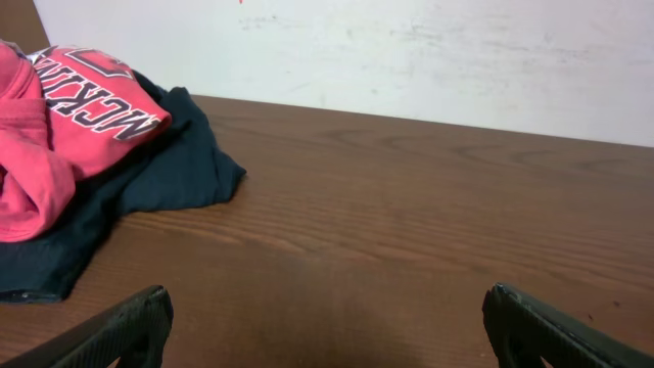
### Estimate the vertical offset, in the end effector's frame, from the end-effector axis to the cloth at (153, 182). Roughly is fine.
down by 8 centimeters

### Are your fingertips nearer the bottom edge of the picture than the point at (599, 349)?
no

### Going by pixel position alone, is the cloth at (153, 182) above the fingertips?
yes

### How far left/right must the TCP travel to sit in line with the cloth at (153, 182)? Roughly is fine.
left by 18 centimeters

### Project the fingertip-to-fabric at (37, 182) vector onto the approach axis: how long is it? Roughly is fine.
15 centimeters

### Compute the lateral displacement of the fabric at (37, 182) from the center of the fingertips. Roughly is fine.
left by 22 centimeters

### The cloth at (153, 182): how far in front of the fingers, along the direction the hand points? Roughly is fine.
24 centimeters

